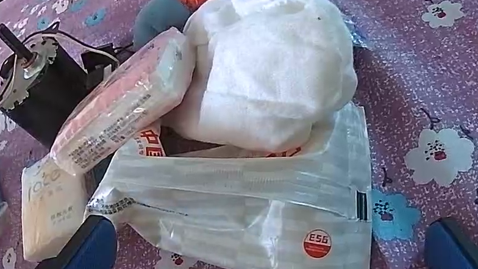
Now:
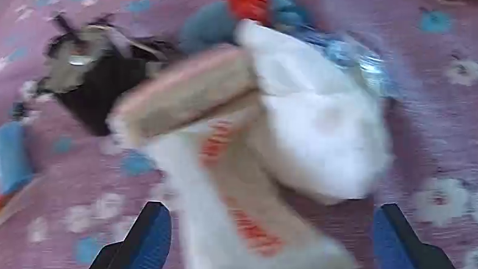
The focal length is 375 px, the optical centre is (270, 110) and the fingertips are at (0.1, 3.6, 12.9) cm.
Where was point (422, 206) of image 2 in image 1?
[420, 165]
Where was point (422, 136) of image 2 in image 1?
[407, 88]
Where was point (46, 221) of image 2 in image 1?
[15, 250]
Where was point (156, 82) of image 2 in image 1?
[107, 81]
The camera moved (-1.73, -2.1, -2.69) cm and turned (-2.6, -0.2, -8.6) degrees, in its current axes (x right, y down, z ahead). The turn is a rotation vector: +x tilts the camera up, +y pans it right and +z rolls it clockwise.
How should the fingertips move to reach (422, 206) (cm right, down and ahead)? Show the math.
Same point in image 1: (420, 165)
Lens distortion: too large to triangulate
Estimated depth ≈ 15.7 cm
Right of the camera ≈ 6.9 cm
Down from the camera ≈ 4.4 cm
From the fingertips = (right, down, depth) - fingertips = (6.9, 4.4, 15.7) - (0.1, 3.6, 12.9) = (6.8, 0.8, 2.8) cm
Is that point where the fingertips would close? no
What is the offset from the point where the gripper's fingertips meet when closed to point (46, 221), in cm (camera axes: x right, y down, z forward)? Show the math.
Same point in image 1: (15, 250)
Lens distortion: too large to triangulate
Estimated depth ≈ 21.5 cm
Right of the camera ≈ -15.4 cm
Down from the camera ≈ 7.6 cm
From the fingertips = (right, down, depth) - fingertips = (-15.4, 7.6, 21.5) - (0.1, 3.6, 12.9) = (-15.5, 4.0, 8.6) cm
Is that point where the fingertips would close? no
